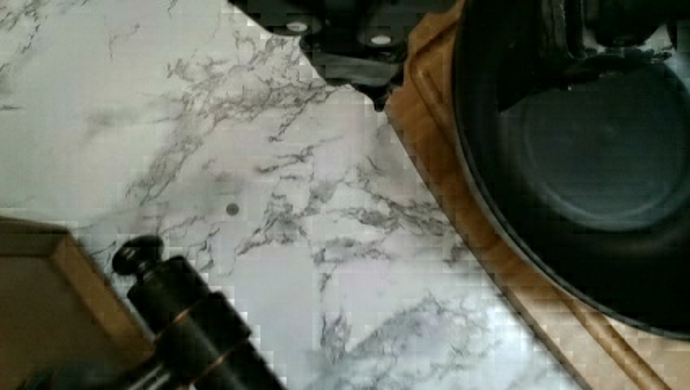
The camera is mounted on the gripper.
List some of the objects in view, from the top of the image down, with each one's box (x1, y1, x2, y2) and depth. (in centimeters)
1. wooden cutting board: [386, 0, 690, 390]; 22.1 cm
2. black frying pan: [452, 0, 690, 338]; 22.9 cm
3. brown cardboard box: [0, 218, 153, 390]; 20.4 cm
4. black pepper mill: [112, 236, 285, 390]; 15.4 cm

